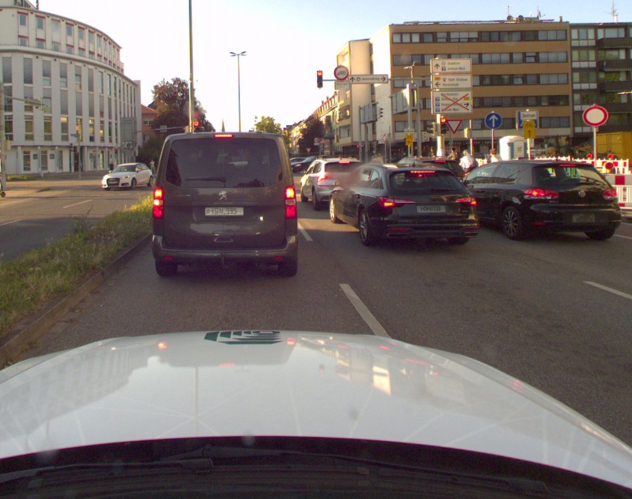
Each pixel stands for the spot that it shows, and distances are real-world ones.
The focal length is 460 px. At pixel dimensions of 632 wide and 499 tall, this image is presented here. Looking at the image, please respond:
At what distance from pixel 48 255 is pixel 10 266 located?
0.63 m

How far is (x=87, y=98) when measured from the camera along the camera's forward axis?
58.0 m

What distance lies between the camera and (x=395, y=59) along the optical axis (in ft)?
191

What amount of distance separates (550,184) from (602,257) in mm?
1592

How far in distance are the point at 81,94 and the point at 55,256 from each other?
202 ft

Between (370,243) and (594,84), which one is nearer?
(370,243)

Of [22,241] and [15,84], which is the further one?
[15,84]

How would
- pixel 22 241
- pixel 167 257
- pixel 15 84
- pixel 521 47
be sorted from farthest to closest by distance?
1. pixel 521 47
2. pixel 15 84
3. pixel 22 241
4. pixel 167 257

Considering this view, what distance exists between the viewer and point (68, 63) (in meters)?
54.1

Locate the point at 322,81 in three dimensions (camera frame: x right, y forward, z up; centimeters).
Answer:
(25, 2137, 787)

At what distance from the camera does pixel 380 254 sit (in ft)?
25.5

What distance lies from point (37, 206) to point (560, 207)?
1578 cm

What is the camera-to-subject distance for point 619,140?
38.8 m

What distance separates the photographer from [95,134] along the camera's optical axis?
60.3 meters

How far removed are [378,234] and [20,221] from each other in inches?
386

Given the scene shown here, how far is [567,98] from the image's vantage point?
64081 millimetres

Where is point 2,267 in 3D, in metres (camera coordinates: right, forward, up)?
(-3.97, 5.42, -0.27)

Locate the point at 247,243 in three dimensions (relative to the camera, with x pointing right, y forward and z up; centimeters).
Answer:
(-86, 561, 7)

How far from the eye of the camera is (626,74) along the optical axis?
65315mm

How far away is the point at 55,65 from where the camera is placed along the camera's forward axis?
5253cm

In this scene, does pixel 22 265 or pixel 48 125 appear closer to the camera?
pixel 22 265

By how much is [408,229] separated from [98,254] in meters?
4.71

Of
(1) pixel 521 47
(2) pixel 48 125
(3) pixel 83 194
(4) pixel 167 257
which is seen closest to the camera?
(4) pixel 167 257
